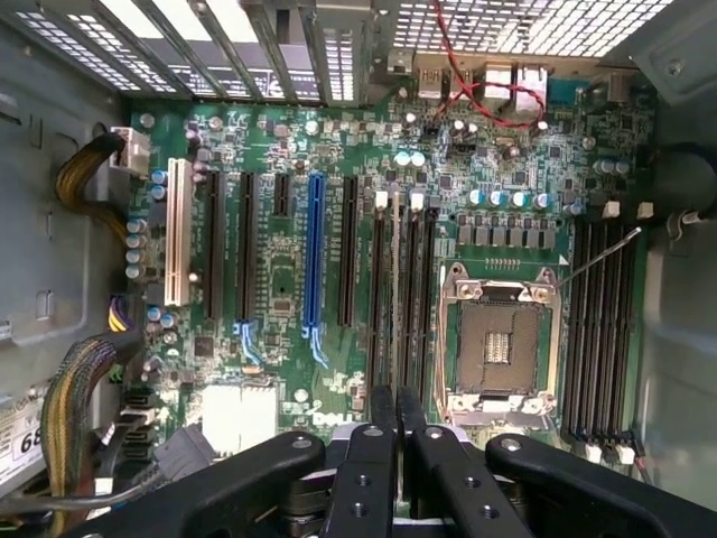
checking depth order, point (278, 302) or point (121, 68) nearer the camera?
point (121, 68)
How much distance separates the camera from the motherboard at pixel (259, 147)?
265 millimetres
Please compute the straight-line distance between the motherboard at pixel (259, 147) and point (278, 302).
94 millimetres
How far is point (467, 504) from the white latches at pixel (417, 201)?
192 millimetres
